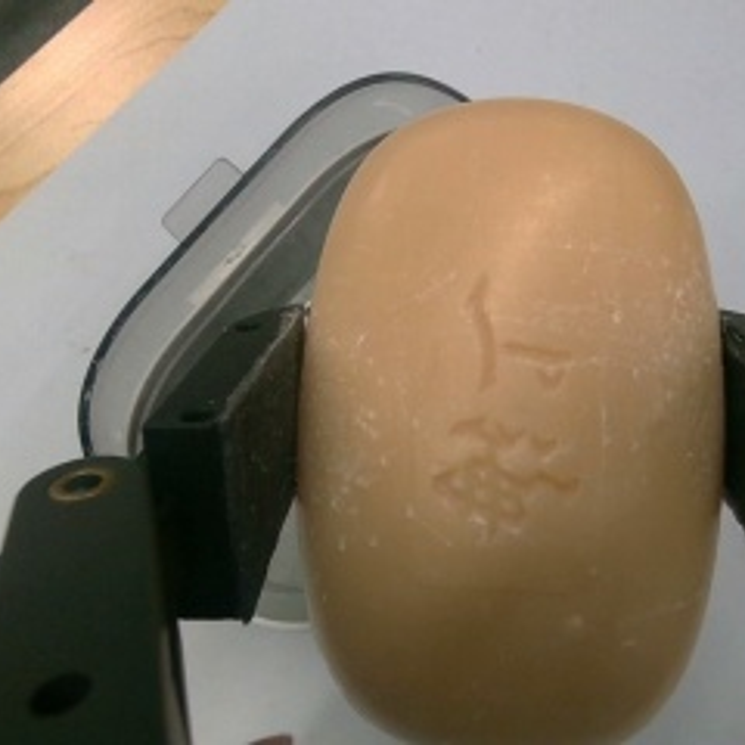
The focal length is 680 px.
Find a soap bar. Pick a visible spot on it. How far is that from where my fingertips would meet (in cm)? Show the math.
Where the fingertips would meet: pixel (489, 343), depth ≈ 10.8 cm
Soap bar: pixel (510, 405), depth ≈ 8.2 cm
Ahead = object depth - fingertip depth = 8.2 - 10.8 = -2.6 cm
Right of the fingertips ≈ 0.1 cm
Down from the fingertips ≈ 0.9 cm
Total distance = sqrt(ahead^2 + right^2 + down^2) = sqrt((-2.6)^2 + 0.1^2 + 0.9^2) = 2.8 cm
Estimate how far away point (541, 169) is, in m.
0.093
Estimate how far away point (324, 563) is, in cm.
8.8
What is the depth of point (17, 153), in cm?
25.0
